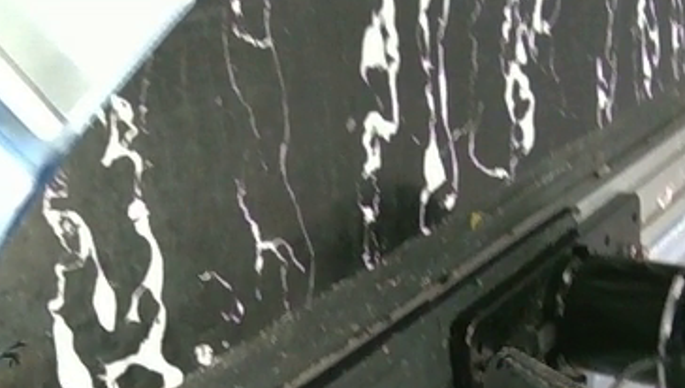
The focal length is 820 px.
Seen from the camera, the spot at (672, 304) lies further off than the spot at (367, 243) by about 7.5 cm.
The spot at (396, 228) is at a depth of 32.4 cm.
The distance from the camera to the spot at (130, 377) is 22.6 cm.
For the spot at (490, 106) versus the spot at (232, 213), the deeper object is the spot at (490, 106).
The estimated depth of the spot at (493, 10) from the camera is 36.7 cm.
In the real scene, the spot at (493, 10) and the spot at (396, 228) are separated by 11.1 cm, point to point.
The Euclidean distance from the spot at (490, 106) to the spot at (130, 377) measures 21.2 cm.
